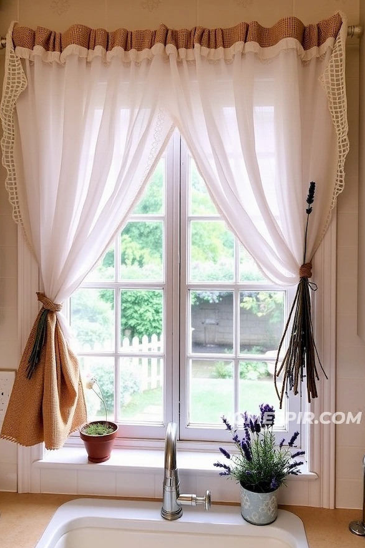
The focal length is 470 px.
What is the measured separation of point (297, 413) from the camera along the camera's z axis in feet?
5.50

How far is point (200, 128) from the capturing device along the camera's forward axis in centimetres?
154

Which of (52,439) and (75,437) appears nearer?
(52,439)

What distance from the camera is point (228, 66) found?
1525 millimetres

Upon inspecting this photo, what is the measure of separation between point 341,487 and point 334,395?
31cm

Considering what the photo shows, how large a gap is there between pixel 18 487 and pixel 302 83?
1.70 meters

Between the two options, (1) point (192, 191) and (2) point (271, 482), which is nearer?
(2) point (271, 482)

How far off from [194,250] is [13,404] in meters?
0.82

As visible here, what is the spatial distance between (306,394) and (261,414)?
195 millimetres

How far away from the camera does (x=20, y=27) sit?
156 cm

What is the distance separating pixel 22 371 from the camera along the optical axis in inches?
61.7

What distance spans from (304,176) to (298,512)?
111 centimetres

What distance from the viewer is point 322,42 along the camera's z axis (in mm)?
1480

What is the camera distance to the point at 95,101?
1577mm

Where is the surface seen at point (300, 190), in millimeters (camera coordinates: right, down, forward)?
(373, -266, 1481)

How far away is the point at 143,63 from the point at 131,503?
58.0 inches

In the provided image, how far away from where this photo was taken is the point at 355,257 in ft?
5.13

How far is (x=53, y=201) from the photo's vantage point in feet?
5.18

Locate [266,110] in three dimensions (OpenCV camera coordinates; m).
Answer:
(0.27, -0.53, 1.52)

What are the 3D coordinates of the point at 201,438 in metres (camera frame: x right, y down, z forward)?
(0.07, 0.61, 1.73)
